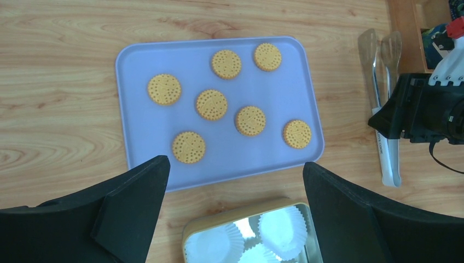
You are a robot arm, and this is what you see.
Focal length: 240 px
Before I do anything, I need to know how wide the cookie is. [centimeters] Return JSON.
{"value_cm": 4.8}
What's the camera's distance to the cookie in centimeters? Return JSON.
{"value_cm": 36.4}
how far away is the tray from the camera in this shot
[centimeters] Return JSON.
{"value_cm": 34.3}
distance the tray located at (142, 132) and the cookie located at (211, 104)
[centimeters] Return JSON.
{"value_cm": 10.9}
